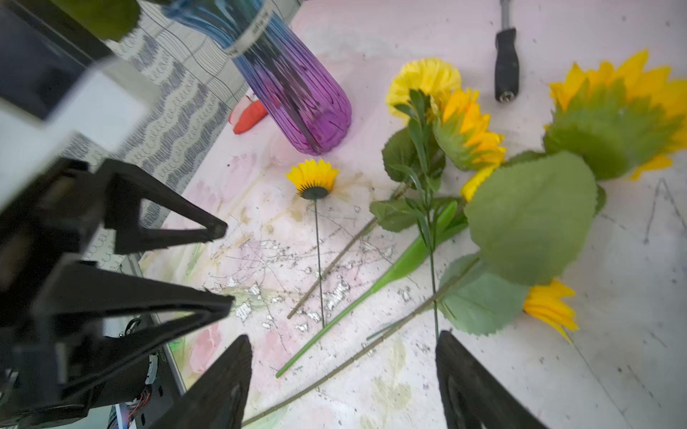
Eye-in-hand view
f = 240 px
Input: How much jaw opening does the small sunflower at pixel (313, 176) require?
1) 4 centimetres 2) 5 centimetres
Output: 2) 5 centimetres
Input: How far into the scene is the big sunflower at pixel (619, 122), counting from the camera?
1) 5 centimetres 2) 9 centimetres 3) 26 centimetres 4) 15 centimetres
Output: 4) 15 centimetres
